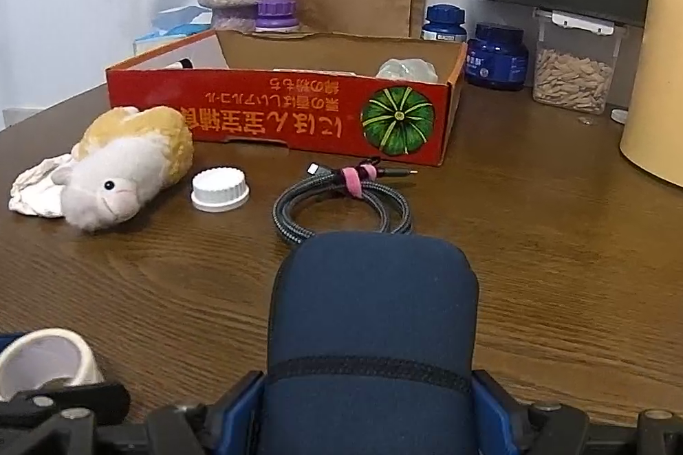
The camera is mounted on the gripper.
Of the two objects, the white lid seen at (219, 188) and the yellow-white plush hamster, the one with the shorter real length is the white lid.
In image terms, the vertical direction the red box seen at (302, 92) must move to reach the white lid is down.
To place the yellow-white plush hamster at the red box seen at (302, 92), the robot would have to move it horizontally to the right in the image.
